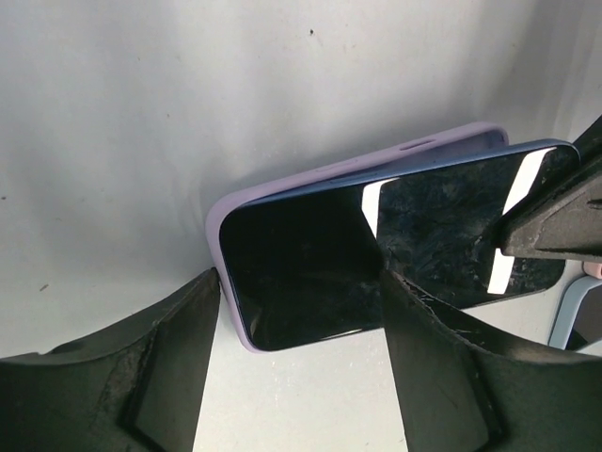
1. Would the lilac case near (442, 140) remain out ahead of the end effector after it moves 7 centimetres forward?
Nope.
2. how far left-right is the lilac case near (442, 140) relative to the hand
Right 6.4 centimetres.
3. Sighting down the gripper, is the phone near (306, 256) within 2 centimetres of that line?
Yep.
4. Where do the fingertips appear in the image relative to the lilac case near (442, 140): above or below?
Below.
